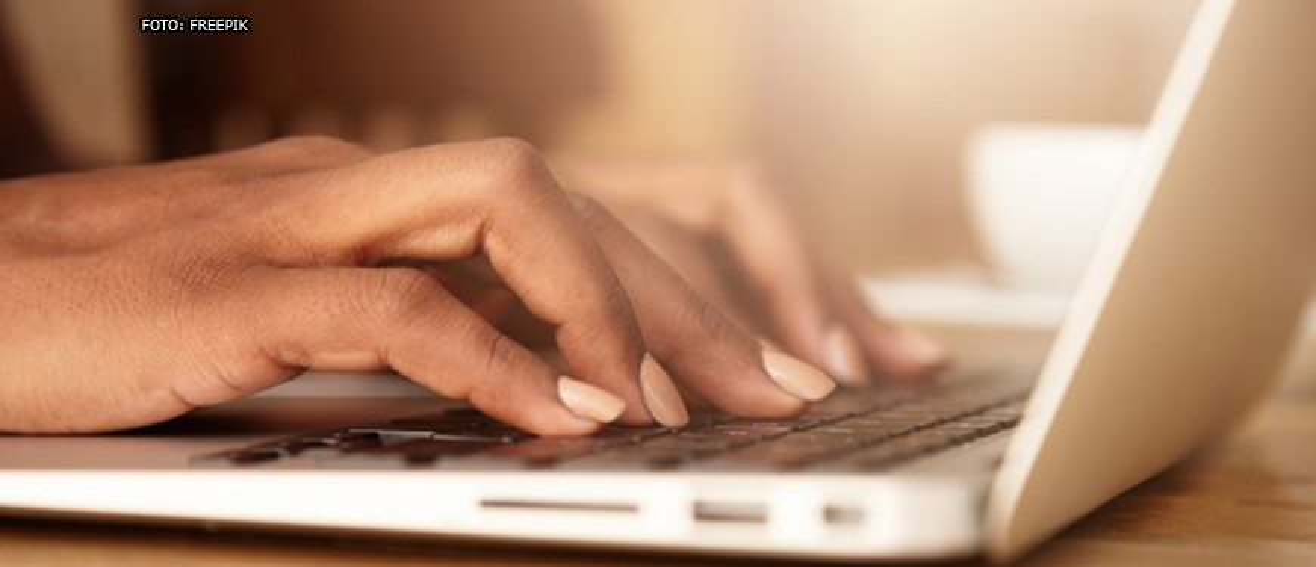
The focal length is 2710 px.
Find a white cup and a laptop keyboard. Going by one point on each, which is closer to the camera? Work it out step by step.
White cup: at (1045, 197), depth ~ 97.1 cm
Laptop keyboard: at (689, 446), depth ~ 49.2 cm
Comparison: 49.2 < 97.1
Closer: laptop keyboard
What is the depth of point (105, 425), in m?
0.552
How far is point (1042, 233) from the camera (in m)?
0.986
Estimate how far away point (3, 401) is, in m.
0.554
